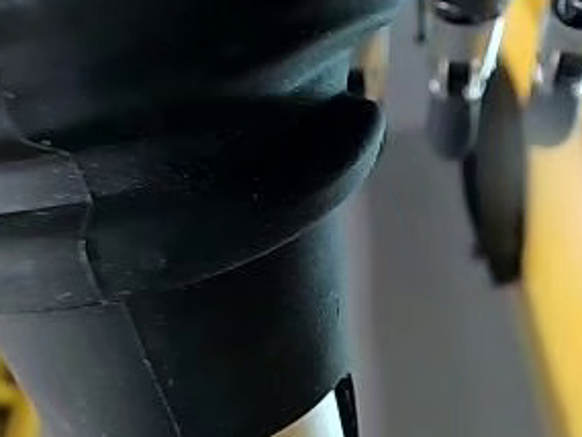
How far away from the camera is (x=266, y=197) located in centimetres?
6.7

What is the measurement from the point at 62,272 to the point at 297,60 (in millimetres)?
33

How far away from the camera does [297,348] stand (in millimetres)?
84

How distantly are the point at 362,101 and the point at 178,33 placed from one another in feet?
0.09

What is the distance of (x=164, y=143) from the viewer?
6.3 centimetres

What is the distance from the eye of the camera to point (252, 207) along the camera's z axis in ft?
0.22

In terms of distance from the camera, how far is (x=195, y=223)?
66 millimetres

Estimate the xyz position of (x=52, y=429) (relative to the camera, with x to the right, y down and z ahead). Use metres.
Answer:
(-0.032, 0.029, 0.088)

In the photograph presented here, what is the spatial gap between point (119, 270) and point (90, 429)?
1.19 inches

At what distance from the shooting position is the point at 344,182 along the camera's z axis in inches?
2.81

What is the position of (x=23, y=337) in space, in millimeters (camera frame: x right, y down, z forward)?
(-31, 14, 77)

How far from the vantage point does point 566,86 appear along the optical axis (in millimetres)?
148

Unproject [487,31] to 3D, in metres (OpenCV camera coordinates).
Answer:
(0.050, -0.048, 0.151)

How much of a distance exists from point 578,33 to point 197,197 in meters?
0.11

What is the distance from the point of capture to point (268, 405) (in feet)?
0.28

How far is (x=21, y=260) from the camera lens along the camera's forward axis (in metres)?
0.07

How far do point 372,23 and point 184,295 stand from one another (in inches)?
1.48

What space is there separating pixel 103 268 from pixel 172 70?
0.02 metres
